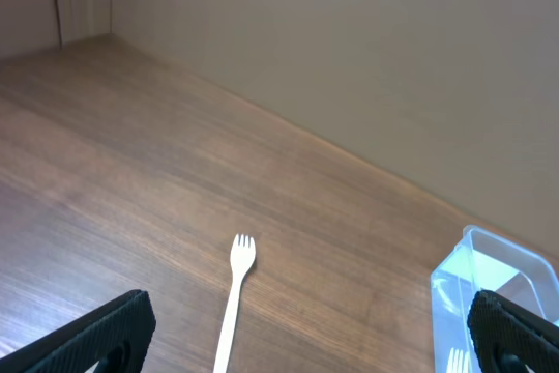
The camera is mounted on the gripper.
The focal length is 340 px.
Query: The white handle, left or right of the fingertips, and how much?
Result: left 8.5 cm
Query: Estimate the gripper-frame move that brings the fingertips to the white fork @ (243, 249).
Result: left 8.2 cm, down 16.8 cm and forward 25.2 cm
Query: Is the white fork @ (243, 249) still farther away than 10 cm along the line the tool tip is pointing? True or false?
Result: true
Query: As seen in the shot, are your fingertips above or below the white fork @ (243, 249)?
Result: below
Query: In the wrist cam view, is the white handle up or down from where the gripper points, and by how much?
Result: down 20.3 cm
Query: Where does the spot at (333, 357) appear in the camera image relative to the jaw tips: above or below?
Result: below
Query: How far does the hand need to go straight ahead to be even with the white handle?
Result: 15.1 cm
